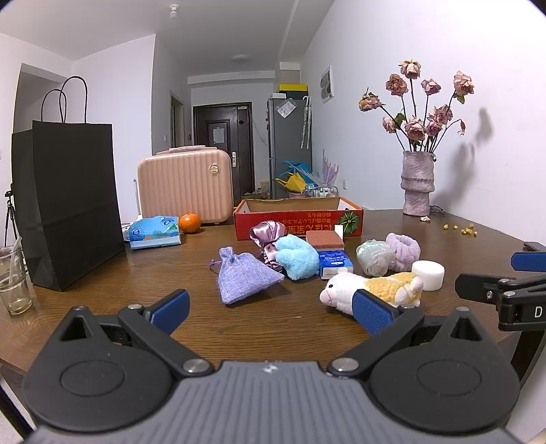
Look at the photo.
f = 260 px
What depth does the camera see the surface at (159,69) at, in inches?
The surface at (159,69) sits about 102.0 inches away.
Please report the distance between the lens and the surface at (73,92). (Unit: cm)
Depth: 225.6 centimetres.
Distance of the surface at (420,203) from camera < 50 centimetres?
no
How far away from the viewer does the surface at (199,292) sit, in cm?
About 38.6 centimetres from the camera.
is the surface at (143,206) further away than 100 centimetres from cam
no
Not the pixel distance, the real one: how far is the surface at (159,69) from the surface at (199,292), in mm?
Looks like 3355 millimetres.
